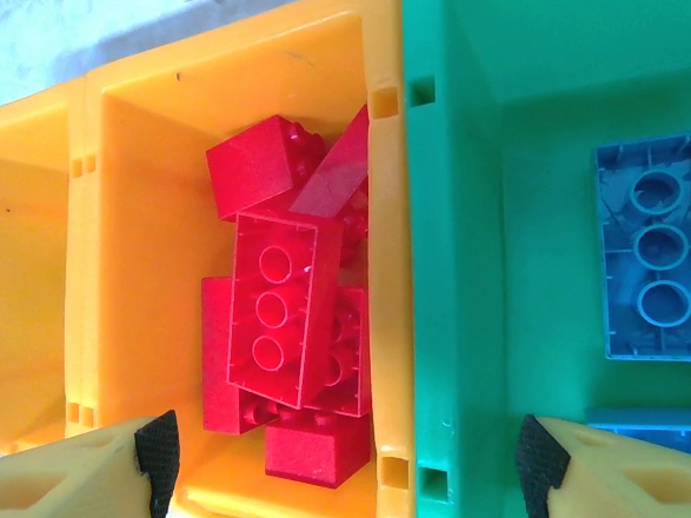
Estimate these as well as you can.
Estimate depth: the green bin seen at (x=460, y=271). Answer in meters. 0.107 meters
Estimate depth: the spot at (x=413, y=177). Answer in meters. 0.108 meters
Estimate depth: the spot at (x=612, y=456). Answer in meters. 0.071 meters
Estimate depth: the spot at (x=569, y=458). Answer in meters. 0.073 meters
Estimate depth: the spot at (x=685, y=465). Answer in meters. 0.068 meters
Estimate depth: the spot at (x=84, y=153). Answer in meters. 0.166 meters
